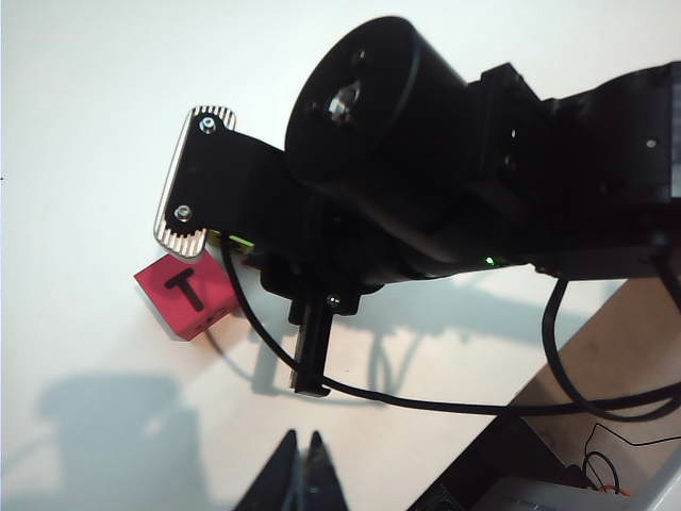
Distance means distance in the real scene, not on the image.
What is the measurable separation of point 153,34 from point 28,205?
0.611 feet

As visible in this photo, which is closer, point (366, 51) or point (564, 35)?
point (366, 51)

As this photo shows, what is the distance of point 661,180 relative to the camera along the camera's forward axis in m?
0.144

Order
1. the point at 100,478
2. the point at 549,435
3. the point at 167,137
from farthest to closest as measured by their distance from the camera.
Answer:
the point at 549,435, the point at 167,137, the point at 100,478

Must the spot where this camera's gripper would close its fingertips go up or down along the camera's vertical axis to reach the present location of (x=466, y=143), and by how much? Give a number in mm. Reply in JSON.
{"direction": "up", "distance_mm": 73}

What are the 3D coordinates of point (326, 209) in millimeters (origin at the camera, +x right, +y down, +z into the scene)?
(-12, -24, 248)

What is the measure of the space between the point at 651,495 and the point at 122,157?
53.1cm

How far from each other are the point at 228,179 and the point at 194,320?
5.65 inches

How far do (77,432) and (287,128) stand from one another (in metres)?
0.300

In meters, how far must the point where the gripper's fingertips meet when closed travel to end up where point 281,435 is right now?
0.292

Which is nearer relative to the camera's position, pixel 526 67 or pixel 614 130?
pixel 614 130

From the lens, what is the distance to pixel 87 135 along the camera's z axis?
16.03 inches

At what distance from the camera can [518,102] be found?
0.158 meters

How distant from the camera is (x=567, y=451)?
111.7 centimetres

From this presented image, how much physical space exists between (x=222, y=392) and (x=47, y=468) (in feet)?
0.423

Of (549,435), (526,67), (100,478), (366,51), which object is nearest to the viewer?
(366,51)

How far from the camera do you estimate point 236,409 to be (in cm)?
36.7

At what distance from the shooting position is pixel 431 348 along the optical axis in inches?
15.64

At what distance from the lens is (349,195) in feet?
0.501

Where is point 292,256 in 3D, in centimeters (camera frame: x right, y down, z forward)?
(-2.9, 0.0, 24.1)

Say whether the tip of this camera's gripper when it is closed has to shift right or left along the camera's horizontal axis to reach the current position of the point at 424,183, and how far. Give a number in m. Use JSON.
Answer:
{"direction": "right", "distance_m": 0.032}

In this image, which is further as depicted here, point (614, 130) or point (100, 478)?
point (100, 478)

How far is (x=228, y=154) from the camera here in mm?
225

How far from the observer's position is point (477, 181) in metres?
0.149

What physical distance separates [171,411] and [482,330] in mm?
254

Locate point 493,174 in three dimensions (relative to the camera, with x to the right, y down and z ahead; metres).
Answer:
(0.044, -0.025, 0.148)

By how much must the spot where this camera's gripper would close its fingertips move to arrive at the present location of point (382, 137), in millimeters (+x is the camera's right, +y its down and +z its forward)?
(19, -72, 42)
